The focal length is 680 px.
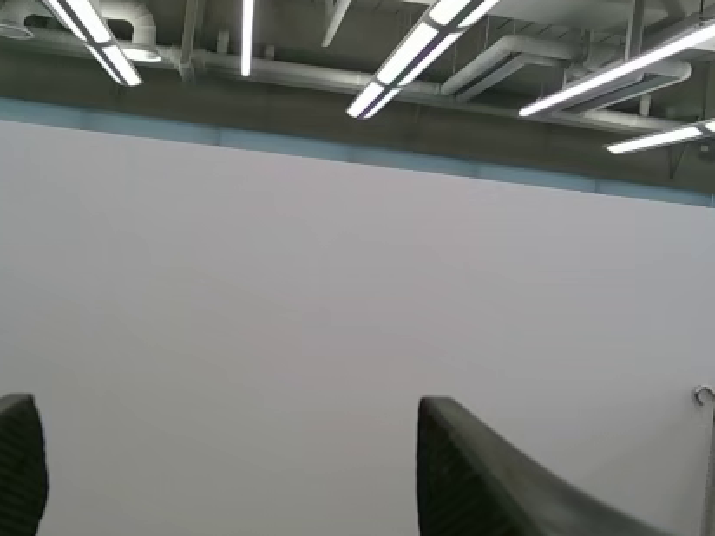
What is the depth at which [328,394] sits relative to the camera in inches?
20.62

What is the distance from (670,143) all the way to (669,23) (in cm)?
122.6

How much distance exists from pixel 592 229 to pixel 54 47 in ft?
15.399

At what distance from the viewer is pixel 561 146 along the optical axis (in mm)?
5191

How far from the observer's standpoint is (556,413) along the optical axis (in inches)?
21.96

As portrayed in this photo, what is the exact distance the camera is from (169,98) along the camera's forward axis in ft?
15.429

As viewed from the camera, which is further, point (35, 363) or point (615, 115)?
point (615, 115)

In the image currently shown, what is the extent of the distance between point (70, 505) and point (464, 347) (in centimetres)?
32.4

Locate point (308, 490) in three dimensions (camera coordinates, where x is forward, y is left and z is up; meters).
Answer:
(0.525, 0.039, -0.172)

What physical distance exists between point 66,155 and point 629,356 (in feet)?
1.541

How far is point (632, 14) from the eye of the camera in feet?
12.638

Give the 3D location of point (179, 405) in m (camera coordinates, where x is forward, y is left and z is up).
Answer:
(0.504, 0.135, -0.104)

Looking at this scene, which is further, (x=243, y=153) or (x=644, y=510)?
(x=644, y=510)

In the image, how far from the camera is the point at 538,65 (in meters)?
4.521

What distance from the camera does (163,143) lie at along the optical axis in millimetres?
491

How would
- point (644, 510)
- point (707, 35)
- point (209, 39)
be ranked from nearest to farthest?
point (644, 510), point (707, 35), point (209, 39)

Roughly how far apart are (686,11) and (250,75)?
109.15 inches

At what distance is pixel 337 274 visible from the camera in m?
0.520

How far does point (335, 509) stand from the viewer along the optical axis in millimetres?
530

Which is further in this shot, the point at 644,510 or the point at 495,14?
the point at 495,14

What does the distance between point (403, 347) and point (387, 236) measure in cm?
8.8

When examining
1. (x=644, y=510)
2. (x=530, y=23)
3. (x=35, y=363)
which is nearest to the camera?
(x=35, y=363)

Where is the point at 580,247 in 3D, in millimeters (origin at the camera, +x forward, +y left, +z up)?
(555, -178, 17)
